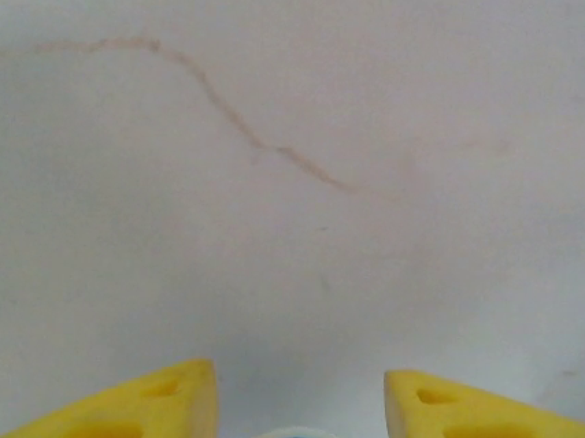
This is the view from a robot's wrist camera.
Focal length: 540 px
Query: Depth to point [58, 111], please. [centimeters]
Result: Roughly 12.0 centimeters from the viewpoint.
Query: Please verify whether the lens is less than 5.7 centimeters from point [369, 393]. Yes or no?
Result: no
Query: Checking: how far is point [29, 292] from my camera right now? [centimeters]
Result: Looks like 12.6 centimeters.
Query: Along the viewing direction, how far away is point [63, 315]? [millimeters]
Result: That's 131 millimeters.
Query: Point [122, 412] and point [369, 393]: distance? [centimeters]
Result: Roughly 3.4 centimeters in a straight line.
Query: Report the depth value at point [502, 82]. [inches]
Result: Depth: 7.2 inches.
